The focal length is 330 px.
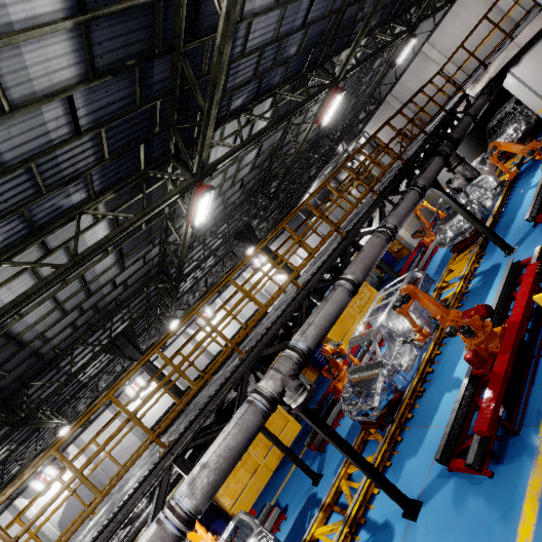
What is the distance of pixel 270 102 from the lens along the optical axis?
1201 cm

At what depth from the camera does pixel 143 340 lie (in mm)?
23499

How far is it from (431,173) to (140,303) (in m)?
13.7

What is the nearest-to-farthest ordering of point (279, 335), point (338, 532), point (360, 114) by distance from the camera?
1. point (338, 532)
2. point (279, 335)
3. point (360, 114)

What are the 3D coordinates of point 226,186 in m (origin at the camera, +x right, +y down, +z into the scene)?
(-2.00, -3.72, 14.56)

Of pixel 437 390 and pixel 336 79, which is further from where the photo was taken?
pixel 336 79

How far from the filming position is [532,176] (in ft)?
43.9

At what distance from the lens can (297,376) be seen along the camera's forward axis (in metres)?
5.80

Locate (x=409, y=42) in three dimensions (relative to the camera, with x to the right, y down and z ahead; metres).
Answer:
(6.84, -11.34, 16.90)

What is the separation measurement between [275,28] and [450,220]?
9457mm

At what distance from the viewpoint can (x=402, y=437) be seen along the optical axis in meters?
7.78

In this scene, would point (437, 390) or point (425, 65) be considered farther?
point (425, 65)

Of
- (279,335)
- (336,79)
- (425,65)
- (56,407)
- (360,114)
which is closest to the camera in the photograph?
(279,335)

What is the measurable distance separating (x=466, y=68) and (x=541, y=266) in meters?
21.5

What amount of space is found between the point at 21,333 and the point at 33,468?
20.0 feet

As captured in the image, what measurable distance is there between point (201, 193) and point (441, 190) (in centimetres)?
720

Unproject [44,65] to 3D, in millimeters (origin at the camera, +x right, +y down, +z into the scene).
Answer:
(-3233, -2925, 4654)

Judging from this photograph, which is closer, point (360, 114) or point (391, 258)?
point (391, 258)

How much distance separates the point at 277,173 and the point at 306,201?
12.6 metres

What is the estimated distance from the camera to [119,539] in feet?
23.7

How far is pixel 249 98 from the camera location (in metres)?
10.5

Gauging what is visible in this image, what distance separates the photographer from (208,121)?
7.11 meters

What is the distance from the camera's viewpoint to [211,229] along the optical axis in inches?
672
